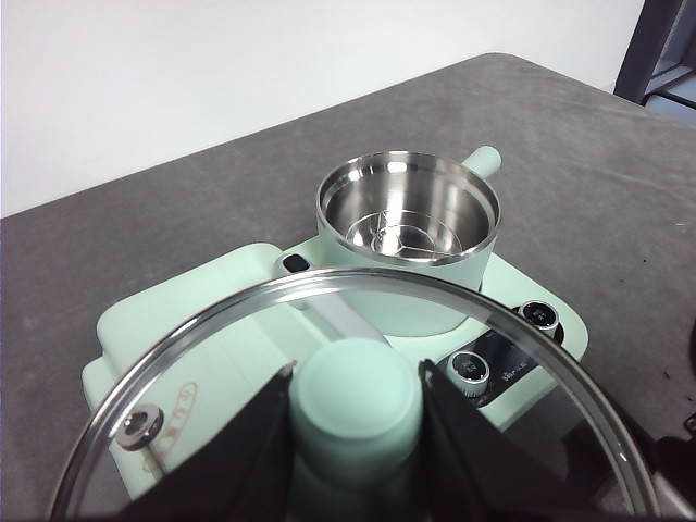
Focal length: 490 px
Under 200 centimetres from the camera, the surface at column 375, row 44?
Yes

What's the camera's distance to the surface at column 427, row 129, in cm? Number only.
79.1

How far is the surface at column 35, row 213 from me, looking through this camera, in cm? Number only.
62.1

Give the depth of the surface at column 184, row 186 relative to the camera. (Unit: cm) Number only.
67.1

